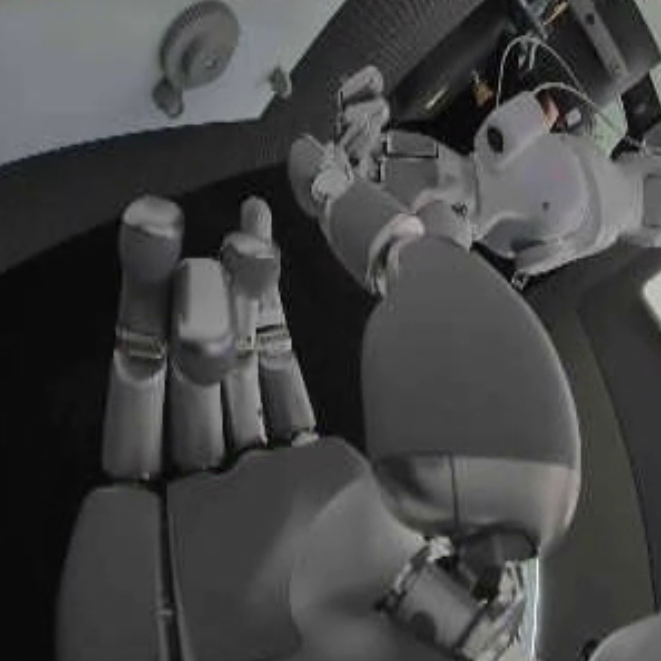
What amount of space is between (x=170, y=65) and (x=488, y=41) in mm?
1544

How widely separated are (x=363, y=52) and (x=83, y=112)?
379 millimetres

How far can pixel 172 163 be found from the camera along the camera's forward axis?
27.2 cm

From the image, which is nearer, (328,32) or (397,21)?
(328,32)

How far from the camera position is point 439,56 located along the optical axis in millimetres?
1120

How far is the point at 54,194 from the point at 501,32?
166.3 centimetres

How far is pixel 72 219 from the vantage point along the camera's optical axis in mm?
205

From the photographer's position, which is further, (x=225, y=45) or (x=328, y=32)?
(x=328, y=32)

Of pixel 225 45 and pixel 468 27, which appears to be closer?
pixel 225 45

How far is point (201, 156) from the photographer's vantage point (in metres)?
0.309

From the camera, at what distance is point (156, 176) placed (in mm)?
270

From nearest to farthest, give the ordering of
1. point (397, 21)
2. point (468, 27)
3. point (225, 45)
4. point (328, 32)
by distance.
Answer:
point (225, 45), point (328, 32), point (397, 21), point (468, 27)

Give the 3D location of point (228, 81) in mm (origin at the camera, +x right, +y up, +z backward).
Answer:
(-92, 176, -218)

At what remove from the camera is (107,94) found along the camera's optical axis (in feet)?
0.443

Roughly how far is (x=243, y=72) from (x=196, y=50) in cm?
9.2

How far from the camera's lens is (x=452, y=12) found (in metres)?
0.403

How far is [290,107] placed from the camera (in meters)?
0.366

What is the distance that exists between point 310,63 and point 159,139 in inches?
7.61

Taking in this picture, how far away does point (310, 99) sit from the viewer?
1.257 feet

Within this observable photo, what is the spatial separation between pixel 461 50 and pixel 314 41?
1.301 m

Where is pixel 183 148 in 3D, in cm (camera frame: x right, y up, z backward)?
(-15.6, 15.0, -26.6)

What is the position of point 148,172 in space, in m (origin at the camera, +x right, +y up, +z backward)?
(-0.186, 0.123, -0.250)

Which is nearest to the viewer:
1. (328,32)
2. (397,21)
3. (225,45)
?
(225,45)
